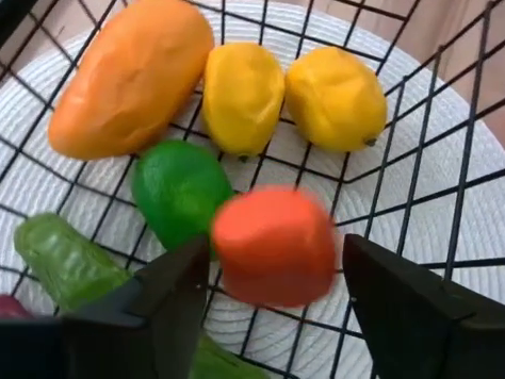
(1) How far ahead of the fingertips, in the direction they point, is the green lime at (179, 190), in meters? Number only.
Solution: 0.060
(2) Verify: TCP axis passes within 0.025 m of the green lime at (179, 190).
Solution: Nope.
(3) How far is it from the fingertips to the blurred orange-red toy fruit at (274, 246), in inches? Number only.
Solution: 0.6
